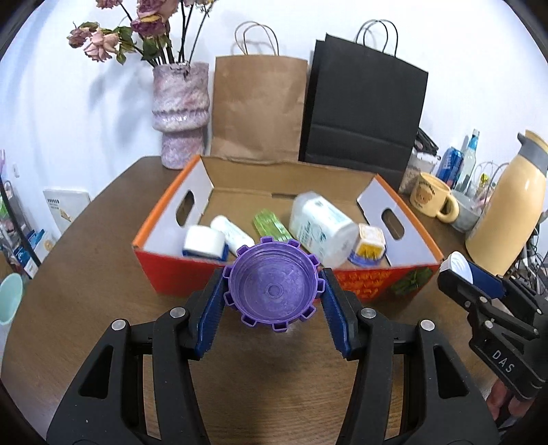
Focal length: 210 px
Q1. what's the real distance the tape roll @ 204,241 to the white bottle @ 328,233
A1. approx. 13.1 centimetres

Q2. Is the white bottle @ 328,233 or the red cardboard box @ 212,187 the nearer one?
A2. the white bottle

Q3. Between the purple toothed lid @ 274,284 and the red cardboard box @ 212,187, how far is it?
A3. approx. 29.0 centimetres

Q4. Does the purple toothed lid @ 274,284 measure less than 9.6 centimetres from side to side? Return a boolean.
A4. true

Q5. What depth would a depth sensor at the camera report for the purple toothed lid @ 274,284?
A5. approx. 11.0 centimetres

